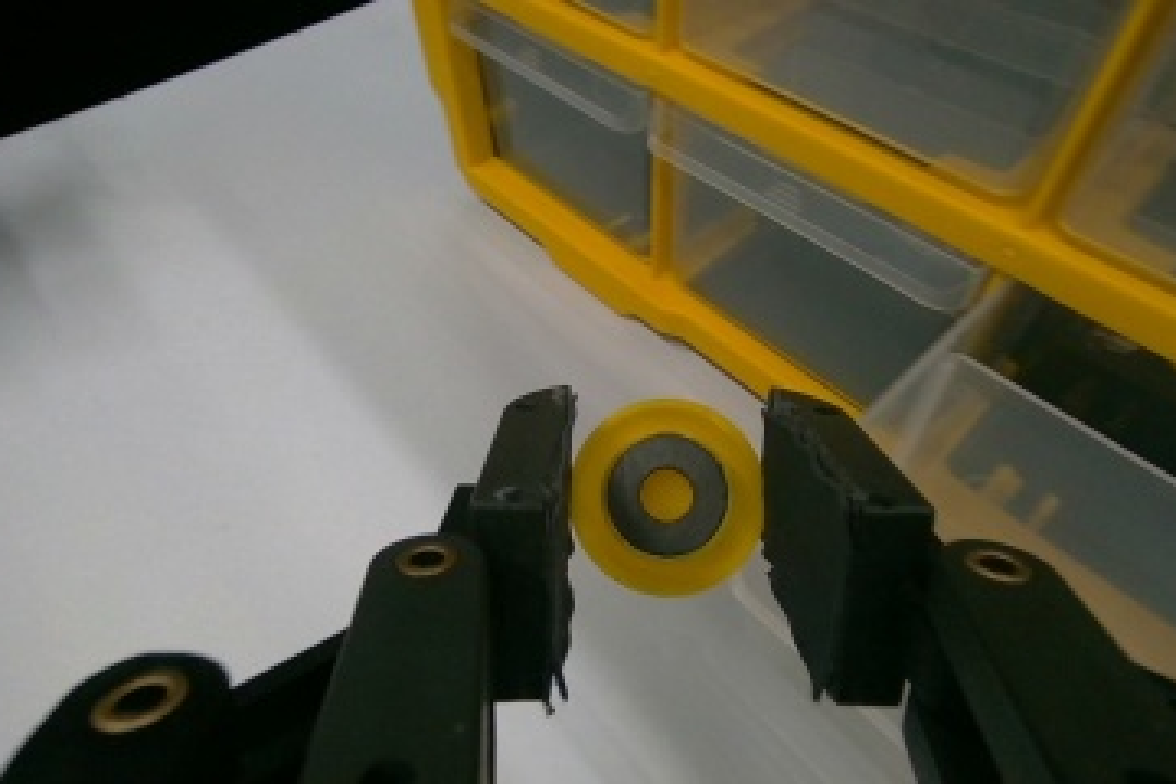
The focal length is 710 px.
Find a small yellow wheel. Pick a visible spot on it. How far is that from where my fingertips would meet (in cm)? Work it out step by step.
Where the fingertips would meet: at (652, 433), depth ≈ 11.2 cm
Small yellow wheel: at (668, 468), depth ≈ 8.6 cm
Forward = object depth − fingertip depth = 8.6 − 11.2 = -2.6 cm
Right of the fingertips ≈ 0.0 cm
Down from the fingertips ≈ 0.3 cm
Total distance = √(forward² + right² + down²) = √((-2.6)² + 0.0² + 0.3²) = 2.6 cm
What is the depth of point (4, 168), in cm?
42.3
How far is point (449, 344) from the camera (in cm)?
31.4
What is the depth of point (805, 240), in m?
0.229
